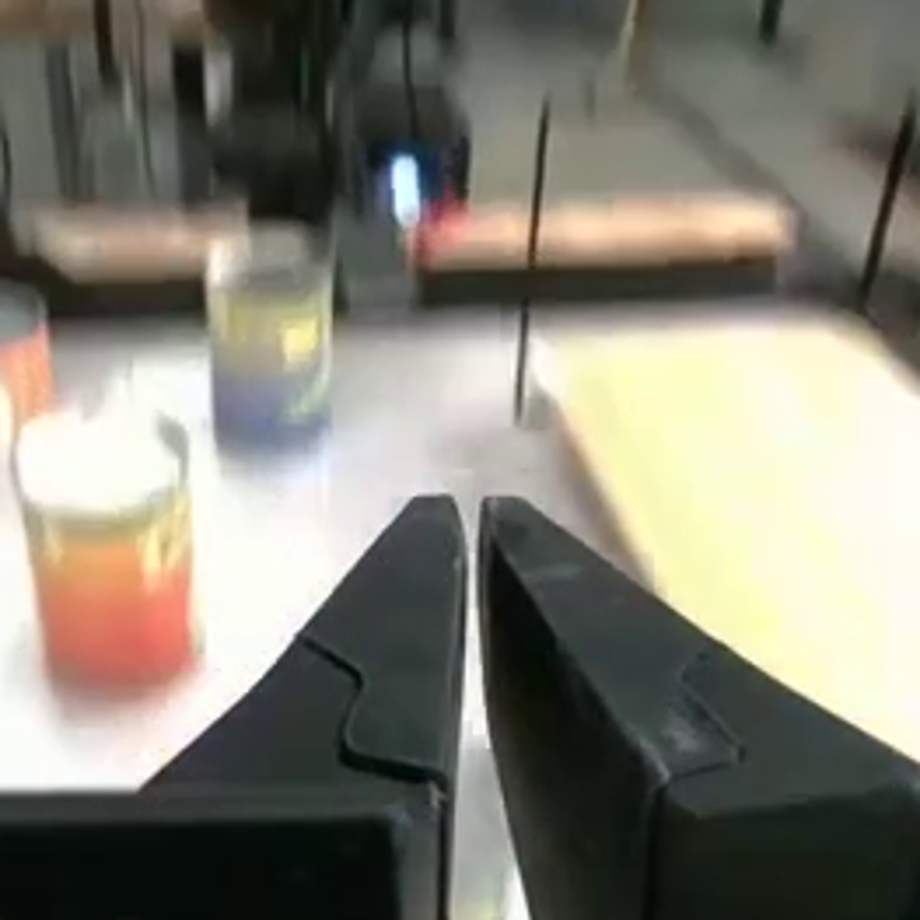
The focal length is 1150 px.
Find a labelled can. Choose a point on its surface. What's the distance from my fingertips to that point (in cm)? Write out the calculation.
Where the fingertips would meet: pixel (497, 573), depth ≈ 10.9 cm
Labelled can: pixel (267, 264), depth ≈ 56.8 cm
Ahead = object depth - fingertip depth = 56.8 - 10.9 = 45.9 cm
Right of the fingertips ≈ -6.9 cm
Down from the fingertips ≈ -7.5 cm
Straight-line distance = √(ahead² + right² + down²) = √(45.9² + (-6.9)² + (-7.5)²) = 47.0 cm
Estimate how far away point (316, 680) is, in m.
0.071
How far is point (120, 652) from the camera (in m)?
0.444
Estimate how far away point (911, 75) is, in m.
3.810
